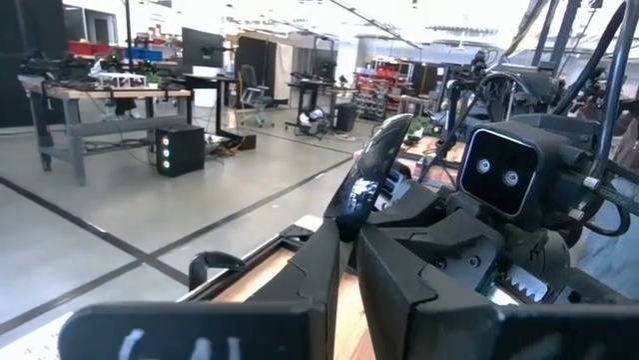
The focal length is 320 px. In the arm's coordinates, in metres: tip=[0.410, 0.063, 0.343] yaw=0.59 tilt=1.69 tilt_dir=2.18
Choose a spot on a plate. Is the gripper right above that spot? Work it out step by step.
Plate: pixel (371, 164)
Going straight down, the gripper lands at: (351, 239)
Gap right in the picture ≈ 0.003 m
Gap up in the picture ≈ 0.002 m
Picture right, in the arm's axes = (cos(yaw), sin(yaw)) = (cos(0.59), sin(0.59)) = (0.831, 0.556)
Picture up, in the arm's axes = (-sin(yaw), cos(yaw)) = (-0.556, 0.831)
Move = gap right × picture right + gap up × picture up = 0.003 × (0.831, 0.556) + 0.002 × (-0.556, 0.831) = (0.001, 0.003) m
Target = tip + move = (0.410, 0.063) + (0.001, 0.003) = (0.411, 0.066) m
Length of the move = √(0.001² + 0.003²) = 0.003 m
Lined up (within 0.02 m)? 0.003 < 0.02, so yes
